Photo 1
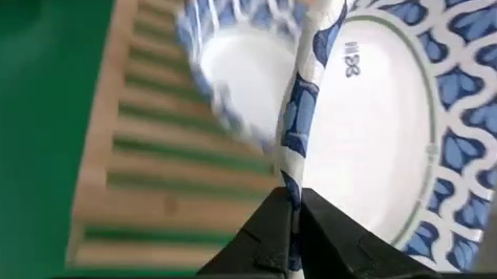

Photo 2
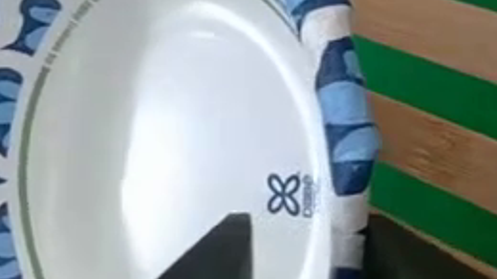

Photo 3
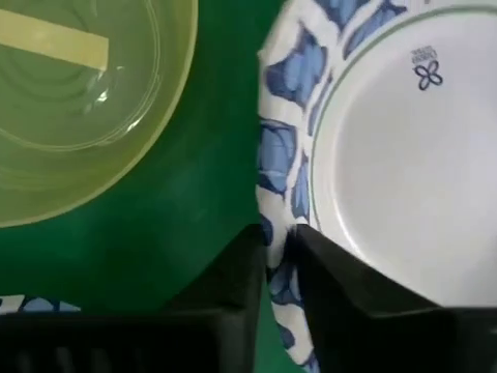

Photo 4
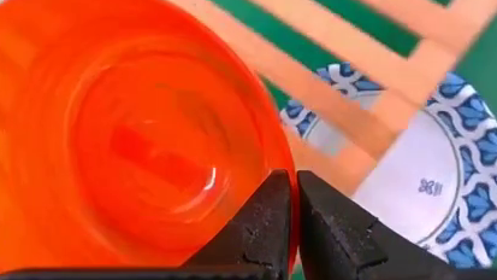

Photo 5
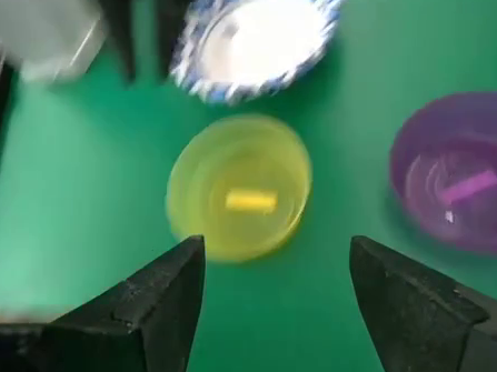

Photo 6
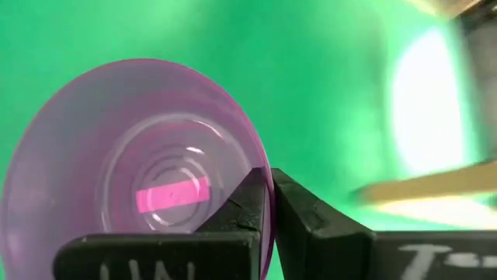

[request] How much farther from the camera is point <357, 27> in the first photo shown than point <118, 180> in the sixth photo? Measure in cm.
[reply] 2.4 cm
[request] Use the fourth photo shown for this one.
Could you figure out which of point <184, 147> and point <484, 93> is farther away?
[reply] Point <484, 93>
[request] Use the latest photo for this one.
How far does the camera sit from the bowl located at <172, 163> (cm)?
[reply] 13.1 cm
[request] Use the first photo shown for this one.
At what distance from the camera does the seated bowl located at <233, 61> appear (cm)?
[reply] 30.2 cm
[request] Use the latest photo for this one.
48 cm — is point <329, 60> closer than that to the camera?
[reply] Yes
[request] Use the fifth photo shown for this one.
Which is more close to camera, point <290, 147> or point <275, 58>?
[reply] Point <290, 147>
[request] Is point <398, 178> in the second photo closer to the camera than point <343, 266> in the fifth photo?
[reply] Yes
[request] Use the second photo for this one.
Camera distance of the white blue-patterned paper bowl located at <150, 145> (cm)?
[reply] 18.7 cm
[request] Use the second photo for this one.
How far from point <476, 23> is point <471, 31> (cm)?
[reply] 0.2 cm
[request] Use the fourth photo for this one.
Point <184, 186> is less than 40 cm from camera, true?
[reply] Yes
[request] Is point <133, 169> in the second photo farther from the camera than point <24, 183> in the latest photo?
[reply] Yes
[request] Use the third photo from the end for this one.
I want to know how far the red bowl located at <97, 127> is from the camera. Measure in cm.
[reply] 15.9 cm
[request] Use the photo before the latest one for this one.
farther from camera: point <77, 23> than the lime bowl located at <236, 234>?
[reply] Yes
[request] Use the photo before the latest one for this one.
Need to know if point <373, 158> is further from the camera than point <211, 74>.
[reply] No
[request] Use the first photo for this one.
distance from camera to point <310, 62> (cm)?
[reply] 9.6 cm
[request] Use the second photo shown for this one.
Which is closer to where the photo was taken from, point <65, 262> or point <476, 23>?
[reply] Point <476, 23>
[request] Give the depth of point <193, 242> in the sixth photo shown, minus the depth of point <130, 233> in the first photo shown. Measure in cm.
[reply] -18.6 cm
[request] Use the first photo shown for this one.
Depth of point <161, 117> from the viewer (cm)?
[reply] 25.3 cm
